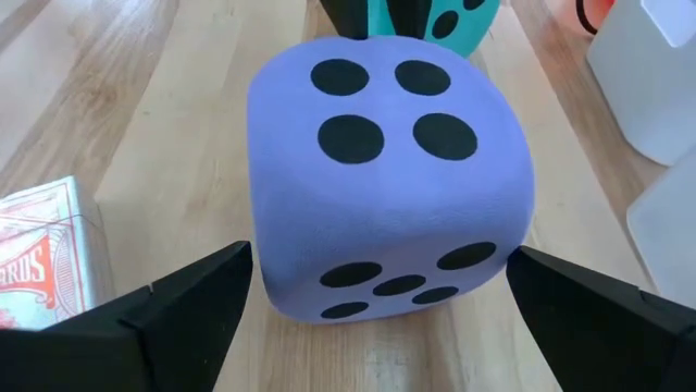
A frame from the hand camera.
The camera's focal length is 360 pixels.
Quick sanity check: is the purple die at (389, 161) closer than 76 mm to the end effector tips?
Yes
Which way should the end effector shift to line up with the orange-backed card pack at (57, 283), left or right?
left
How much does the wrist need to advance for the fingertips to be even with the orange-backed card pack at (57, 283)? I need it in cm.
0.9
